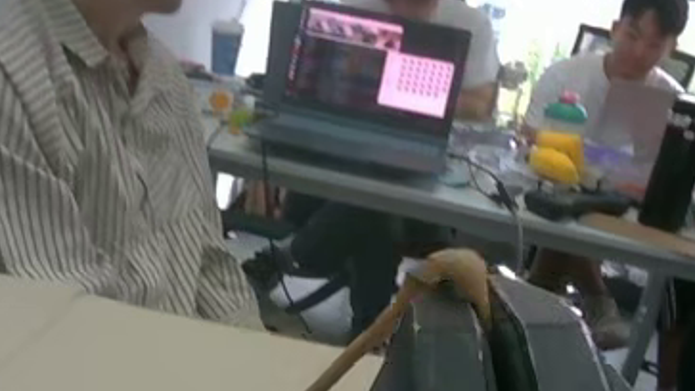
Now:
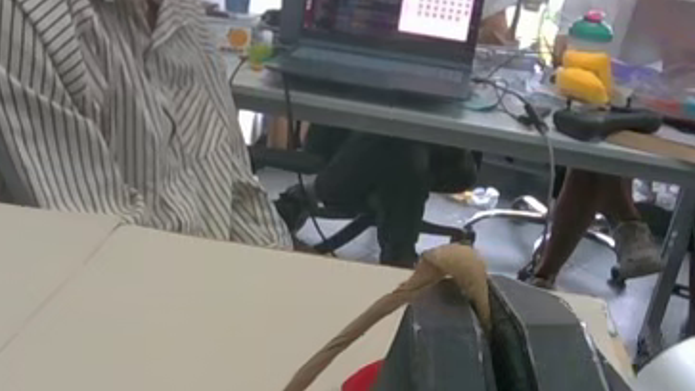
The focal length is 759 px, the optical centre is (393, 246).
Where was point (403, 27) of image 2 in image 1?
[382, 101]
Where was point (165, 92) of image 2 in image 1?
[140, 158]
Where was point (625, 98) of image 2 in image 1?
[595, 180]
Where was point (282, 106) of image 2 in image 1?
[259, 172]
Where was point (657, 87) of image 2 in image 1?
[627, 170]
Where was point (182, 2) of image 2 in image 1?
[163, 69]
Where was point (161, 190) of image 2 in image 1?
[129, 252]
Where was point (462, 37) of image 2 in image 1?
[439, 113]
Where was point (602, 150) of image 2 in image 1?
[571, 231]
